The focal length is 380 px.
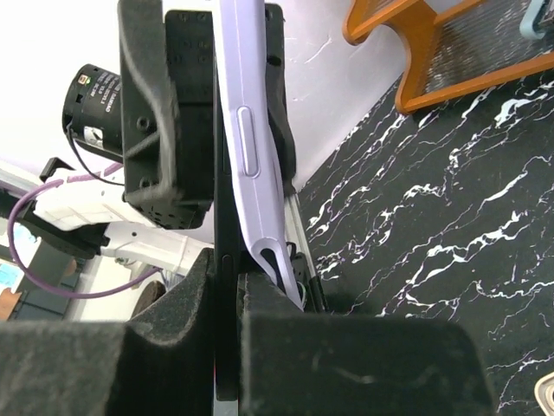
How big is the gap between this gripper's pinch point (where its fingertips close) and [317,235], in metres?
0.555

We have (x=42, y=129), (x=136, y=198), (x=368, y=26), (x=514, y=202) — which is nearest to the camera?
(x=136, y=198)

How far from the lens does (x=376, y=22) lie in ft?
1.692

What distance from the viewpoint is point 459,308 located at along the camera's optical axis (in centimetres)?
41.3

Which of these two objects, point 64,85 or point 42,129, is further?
point 42,129

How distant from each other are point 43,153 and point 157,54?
710 mm

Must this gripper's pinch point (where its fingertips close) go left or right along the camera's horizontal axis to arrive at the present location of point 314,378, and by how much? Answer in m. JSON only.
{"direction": "right", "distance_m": 0.021}

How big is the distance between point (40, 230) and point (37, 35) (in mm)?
377

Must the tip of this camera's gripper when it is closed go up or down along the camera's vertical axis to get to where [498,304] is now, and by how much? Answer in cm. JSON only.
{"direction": "down", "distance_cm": 7.6}

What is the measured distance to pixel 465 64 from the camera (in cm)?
55.6

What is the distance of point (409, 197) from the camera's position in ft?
1.799

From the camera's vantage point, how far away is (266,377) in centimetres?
3.0

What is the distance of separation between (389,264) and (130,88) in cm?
43.4

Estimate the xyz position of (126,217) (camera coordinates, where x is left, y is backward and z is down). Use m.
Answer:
(0.165, -0.401, 0.011)

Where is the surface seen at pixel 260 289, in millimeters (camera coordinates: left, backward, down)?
(5, -98, 21)

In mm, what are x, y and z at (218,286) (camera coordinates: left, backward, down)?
(17, -108, 23)

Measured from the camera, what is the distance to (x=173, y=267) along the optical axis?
533mm

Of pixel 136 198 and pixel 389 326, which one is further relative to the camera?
pixel 136 198

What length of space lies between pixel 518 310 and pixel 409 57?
1.374ft

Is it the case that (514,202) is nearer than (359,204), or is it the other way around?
(514,202)

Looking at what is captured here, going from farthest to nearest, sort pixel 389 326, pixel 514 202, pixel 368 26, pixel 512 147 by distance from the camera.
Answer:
pixel 368 26, pixel 512 147, pixel 514 202, pixel 389 326

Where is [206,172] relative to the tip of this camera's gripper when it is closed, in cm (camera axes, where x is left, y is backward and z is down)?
(1.7, -3.7, -3.7)

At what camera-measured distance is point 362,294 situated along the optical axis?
536 millimetres

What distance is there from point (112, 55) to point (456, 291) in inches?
25.14

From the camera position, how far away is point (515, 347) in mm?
354

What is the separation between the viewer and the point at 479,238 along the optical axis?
1.416 ft

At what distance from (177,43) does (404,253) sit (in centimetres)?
41.6
